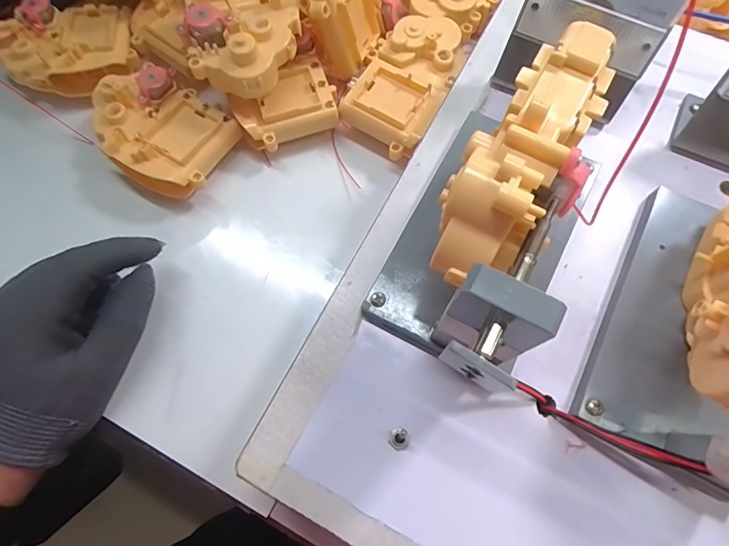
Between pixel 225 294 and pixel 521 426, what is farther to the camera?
pixel 225 294

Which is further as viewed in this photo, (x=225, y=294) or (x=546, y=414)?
(x=225, y=294)

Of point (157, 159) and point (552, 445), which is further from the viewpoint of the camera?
point (157, 159)

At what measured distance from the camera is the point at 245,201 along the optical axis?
299mm

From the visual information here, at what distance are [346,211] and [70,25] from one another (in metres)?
0.240

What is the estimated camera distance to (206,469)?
0.249 meters

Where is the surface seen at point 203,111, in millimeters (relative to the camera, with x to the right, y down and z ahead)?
(-108, -108, 295)

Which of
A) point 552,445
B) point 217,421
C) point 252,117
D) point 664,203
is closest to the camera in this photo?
point 552,445

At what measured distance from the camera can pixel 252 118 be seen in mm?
290

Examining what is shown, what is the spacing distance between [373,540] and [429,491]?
0.094ft

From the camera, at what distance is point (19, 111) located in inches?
12.09

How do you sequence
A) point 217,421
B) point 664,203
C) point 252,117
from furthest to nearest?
1. point 252,117
2. point 217,421
3. point 664,203

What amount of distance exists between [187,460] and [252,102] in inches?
8.78

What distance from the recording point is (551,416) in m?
0.188

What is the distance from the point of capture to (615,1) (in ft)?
0.647

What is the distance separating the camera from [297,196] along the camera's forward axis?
0.302 metres

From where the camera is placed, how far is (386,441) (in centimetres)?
18.5

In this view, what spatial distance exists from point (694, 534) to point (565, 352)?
8.1cm

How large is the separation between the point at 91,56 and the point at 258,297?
214mm

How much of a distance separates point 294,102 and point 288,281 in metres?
0.119

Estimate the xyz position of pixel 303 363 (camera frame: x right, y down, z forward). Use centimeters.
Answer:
(-2.7, 4.1, 19.7)

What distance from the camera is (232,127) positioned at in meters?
0.296

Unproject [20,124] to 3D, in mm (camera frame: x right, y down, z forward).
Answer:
(-250, -108, 320)
